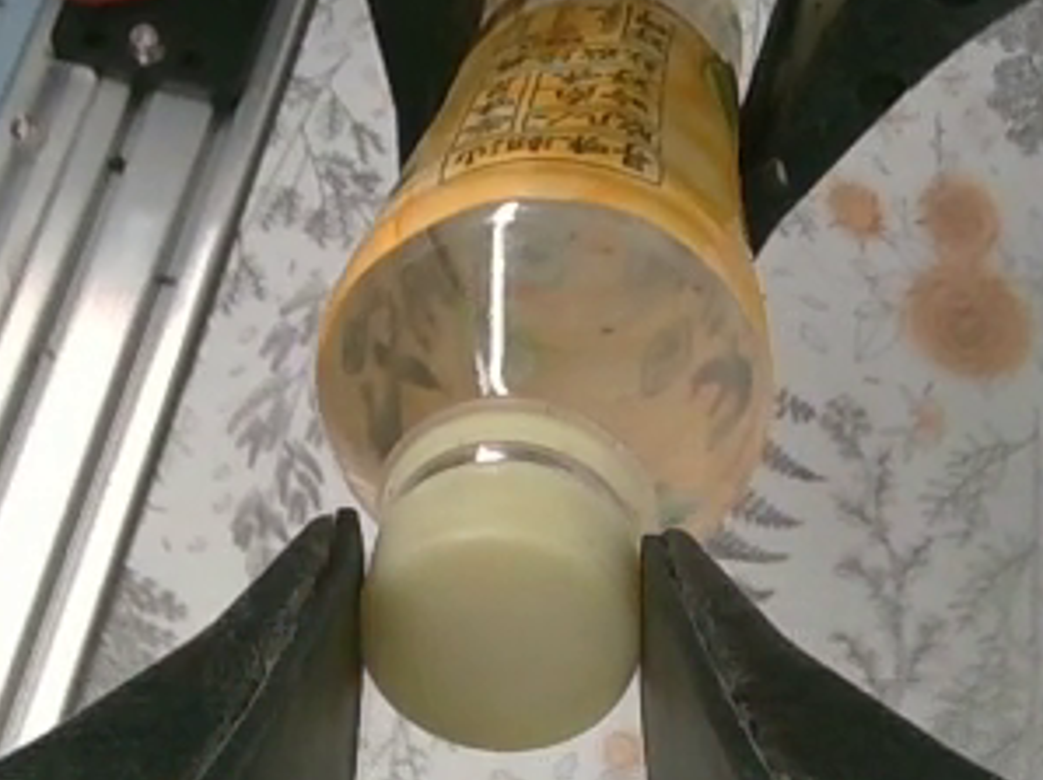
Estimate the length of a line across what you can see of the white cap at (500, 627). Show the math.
True size ≈ 3.6 cm
Endpoints: (486, 746), (526, 409)
Size in pixels = √((526 - 486)² + (746 - 409)²) = 339 px
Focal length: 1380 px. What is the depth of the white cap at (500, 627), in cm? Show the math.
Distance from the camera = focal length · true size / size in pixels = 1380 · 3.6 / 339 = 14.7 cm
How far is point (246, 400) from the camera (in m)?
0.449
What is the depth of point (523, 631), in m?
0.139
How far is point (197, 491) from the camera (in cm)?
43.6
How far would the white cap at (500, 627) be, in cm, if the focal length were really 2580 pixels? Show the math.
Distance from the camera = focal length · true size / size in pixels = 2580 · 3.6 / 339 = 27.4 cm
